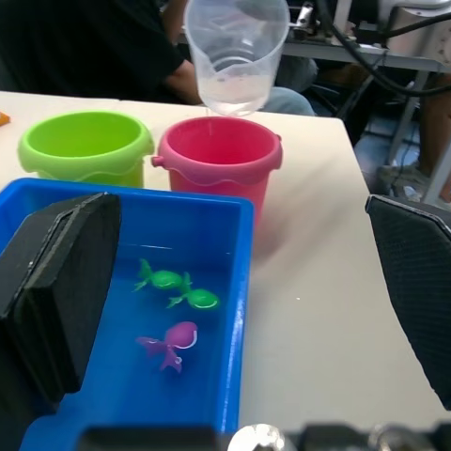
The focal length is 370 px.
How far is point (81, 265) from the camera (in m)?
0.068
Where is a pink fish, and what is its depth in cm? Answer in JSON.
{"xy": [181, 335], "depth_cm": 25.0}
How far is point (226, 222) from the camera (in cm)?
28.9
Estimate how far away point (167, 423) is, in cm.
21.5
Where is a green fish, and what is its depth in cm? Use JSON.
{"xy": [163, 279], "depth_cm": 29.8}
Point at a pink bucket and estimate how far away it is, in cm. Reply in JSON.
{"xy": [212, 155], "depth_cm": 40.2}
